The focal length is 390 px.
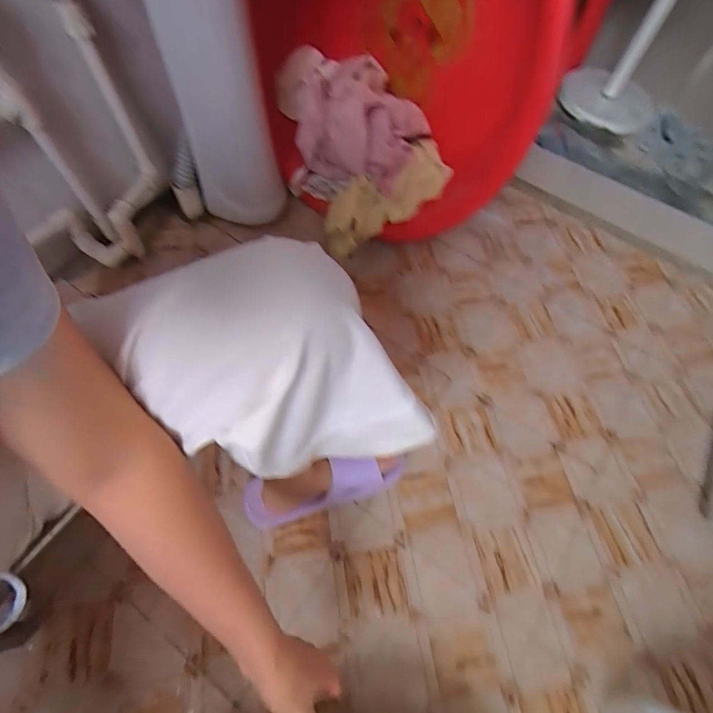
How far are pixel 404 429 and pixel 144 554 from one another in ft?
0.829

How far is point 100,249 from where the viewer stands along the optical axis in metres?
0.765

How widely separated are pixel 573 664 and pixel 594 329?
0.590 meters

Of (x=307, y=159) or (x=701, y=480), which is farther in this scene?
(x=307, y=159)

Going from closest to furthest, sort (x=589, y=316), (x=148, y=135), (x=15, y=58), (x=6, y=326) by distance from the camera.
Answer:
(x=6, y=326)
(x=15, y=58)
(x=148, y=135)
(x=589, y=316)

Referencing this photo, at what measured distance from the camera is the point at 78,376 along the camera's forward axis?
255 mm

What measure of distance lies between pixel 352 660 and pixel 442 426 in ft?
1.222

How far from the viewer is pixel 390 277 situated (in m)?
0.864

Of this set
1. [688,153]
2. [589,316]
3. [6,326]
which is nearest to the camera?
[6,326]

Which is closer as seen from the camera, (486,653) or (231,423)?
(231,423)

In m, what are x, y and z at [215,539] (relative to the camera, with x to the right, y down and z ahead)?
(-0.121, 0.157, 0.333)

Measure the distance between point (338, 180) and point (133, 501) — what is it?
0.739 metres

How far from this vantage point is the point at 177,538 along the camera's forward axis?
32.1 centimetres

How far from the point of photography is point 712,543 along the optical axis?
2.022 ft

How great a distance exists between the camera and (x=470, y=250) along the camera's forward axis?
850 mm

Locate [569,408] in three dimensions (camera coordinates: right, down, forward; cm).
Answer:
(40.7, 10.0, 73.8)

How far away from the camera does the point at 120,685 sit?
0.516m

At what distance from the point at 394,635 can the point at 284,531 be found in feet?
0.714

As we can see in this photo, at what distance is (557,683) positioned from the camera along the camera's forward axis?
1.764ft

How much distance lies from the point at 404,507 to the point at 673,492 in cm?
46.1

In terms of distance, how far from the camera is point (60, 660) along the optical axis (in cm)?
52.1

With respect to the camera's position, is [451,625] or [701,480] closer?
[451,625]

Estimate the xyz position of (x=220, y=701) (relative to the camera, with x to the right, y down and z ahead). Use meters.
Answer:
(-0.181, 0.461, 0.516)
